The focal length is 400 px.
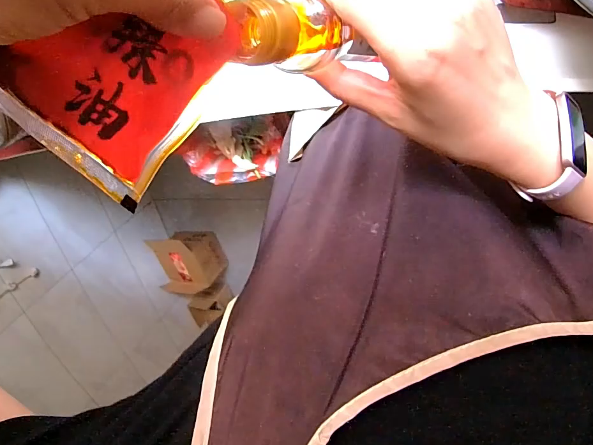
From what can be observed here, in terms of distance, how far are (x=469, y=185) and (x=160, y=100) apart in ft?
0.615

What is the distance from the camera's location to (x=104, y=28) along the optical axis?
10.0cm

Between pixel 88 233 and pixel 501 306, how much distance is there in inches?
63.88

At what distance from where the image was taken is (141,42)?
0.114 meters

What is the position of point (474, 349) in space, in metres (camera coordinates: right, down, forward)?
(0.086, 0.060, 0.167)

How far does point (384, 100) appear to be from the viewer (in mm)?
181

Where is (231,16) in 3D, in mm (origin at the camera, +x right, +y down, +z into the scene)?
(-22, -77, 132)

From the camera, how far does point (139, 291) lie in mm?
1703

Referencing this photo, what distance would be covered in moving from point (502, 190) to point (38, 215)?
1.505 m

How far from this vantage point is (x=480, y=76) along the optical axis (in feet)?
0.483

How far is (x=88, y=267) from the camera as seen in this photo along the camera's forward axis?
146.1cm

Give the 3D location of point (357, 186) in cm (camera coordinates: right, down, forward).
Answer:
(4.5, -2.6, 28.6)

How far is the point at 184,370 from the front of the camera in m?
0.246

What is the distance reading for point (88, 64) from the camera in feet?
0.326

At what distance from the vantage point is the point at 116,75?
10.9cm
